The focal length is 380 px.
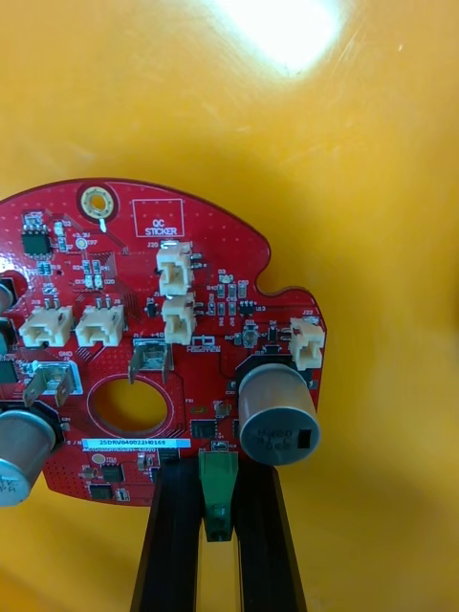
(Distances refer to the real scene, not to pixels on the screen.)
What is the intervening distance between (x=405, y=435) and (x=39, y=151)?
119 mm

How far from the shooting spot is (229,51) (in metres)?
0.07

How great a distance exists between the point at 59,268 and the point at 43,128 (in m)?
0.03

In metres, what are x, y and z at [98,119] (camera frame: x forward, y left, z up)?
(0.082, 0.027, 0.039)

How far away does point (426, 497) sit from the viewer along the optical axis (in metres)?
0.11

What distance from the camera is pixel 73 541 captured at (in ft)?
0.43

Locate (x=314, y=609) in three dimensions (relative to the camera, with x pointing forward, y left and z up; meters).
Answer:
(0.133, -0.033, -0.112)

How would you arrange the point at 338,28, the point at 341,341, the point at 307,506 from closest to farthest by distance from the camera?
the point at 338,28 → the point at 341,341 → the point at 307,506

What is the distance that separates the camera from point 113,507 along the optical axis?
123mm

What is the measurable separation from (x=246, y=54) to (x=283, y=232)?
0.04 m

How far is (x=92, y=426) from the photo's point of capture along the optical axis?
94 mm

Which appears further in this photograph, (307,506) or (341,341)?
(307,506)

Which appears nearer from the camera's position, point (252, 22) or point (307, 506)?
point (252, 22)

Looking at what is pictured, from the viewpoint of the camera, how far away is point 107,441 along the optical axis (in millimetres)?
95

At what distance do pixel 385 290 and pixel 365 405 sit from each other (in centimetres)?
3.3

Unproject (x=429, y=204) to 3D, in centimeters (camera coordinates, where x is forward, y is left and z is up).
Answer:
(8.2, -4.6, 2.0)

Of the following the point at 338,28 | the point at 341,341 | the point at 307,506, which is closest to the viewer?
the point at 338,28

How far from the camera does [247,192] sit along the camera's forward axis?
0.08 m

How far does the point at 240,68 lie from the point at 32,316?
0.07m

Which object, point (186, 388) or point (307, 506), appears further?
point (307, 506)

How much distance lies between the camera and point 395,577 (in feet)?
0.41

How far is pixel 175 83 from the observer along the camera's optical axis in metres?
0.08

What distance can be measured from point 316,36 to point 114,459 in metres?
0.11
